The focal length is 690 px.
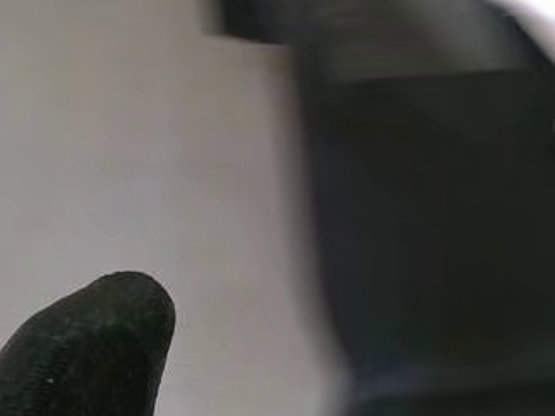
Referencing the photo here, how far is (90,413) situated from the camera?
0.248ft

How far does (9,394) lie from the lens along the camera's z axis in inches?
2.75

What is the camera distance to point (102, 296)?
9.3 cm

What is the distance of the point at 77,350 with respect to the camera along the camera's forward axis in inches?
3.04

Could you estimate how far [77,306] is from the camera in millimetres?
88

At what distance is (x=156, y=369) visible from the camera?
0.10m
